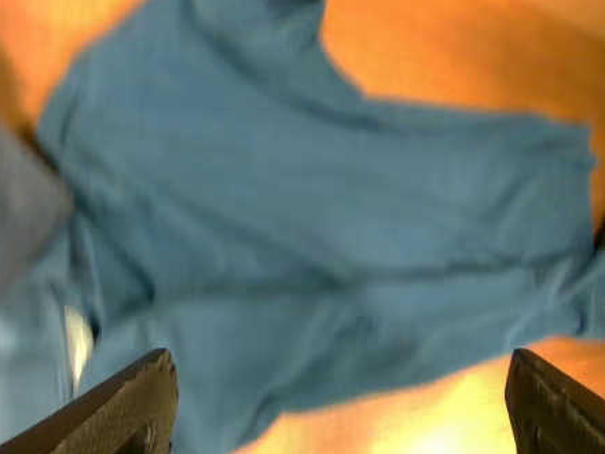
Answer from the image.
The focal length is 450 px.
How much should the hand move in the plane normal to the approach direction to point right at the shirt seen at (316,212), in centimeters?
The gripper should go 2.5 cm left and 9.9 cm down.
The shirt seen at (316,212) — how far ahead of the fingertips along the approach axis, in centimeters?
27.9 cm forward.
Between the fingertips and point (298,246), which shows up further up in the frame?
In the frame, point (298,246) appears further up.
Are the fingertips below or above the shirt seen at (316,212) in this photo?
The fingertips appear below the shirt seen at (316,212) in the photo.
